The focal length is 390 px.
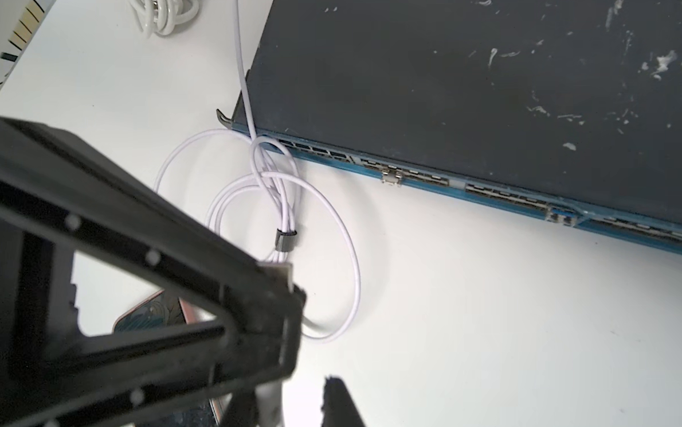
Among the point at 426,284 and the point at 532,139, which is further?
the point at 426,284

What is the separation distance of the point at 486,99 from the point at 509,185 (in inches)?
1.99

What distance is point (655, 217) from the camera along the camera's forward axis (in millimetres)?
215

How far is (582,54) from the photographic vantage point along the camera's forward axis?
234 millimetres

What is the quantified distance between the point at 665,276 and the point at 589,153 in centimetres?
8.2

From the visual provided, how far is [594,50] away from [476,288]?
14.6cm

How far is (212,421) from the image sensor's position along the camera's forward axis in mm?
282

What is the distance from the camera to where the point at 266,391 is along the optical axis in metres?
0.10

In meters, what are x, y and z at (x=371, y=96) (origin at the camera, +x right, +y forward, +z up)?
(0.019, 0.259, 0.074)

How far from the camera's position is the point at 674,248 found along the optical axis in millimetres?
245

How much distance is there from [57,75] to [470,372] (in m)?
0.49

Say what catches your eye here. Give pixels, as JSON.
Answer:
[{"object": "charging cable", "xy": [356, 267]}, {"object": "dark tie", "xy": [285, 240]}]

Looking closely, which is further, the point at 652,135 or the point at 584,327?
the point at 584,327

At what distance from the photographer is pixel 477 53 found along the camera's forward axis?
24.8 centimetres

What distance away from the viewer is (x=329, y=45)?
10.72 inches

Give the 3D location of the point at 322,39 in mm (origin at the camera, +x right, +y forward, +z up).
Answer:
(-15, 274, 119)

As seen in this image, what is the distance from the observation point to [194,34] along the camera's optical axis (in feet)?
1.18

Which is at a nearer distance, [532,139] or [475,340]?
[532,139]
